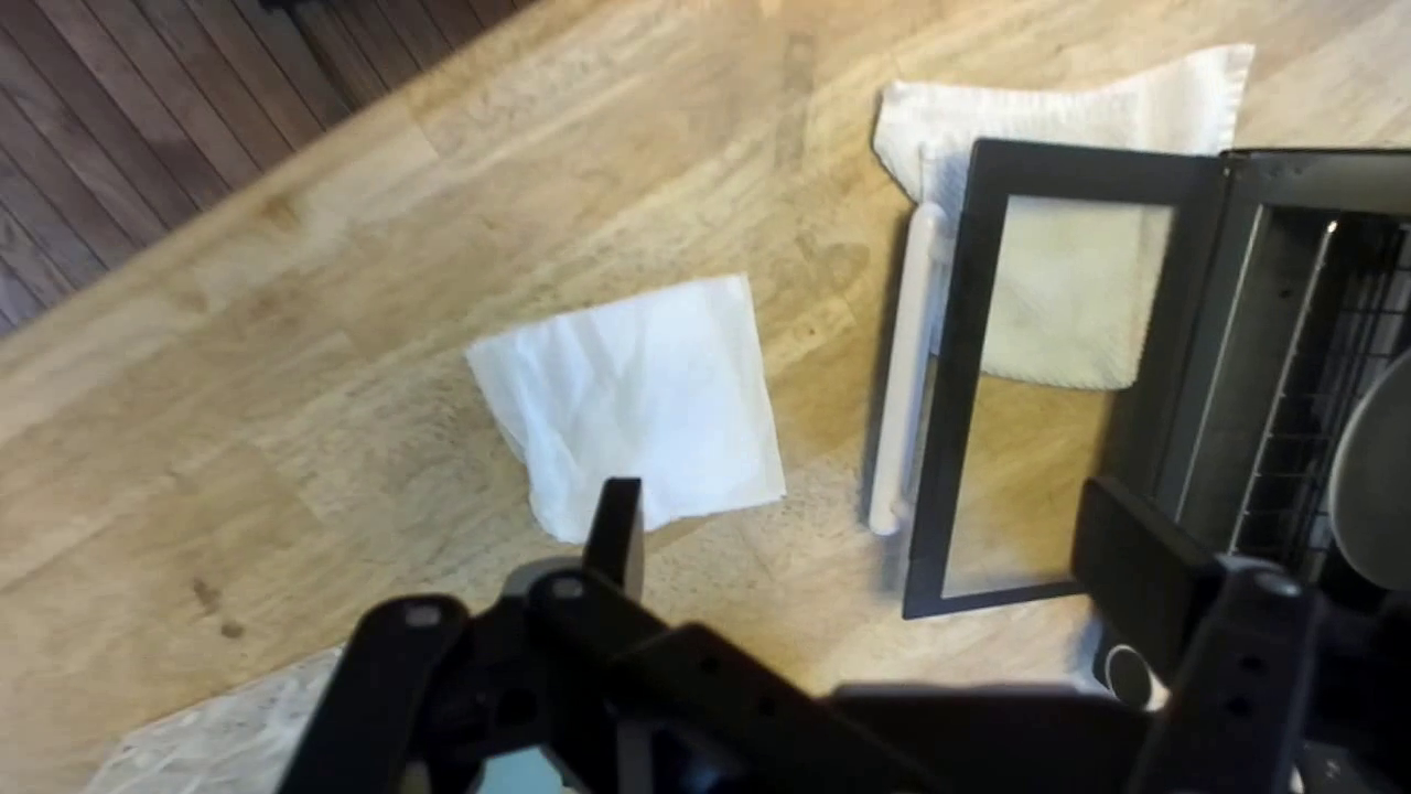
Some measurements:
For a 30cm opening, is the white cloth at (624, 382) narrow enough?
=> Yep
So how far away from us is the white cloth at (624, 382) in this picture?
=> 47.0cm
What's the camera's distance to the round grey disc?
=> 44.7cm
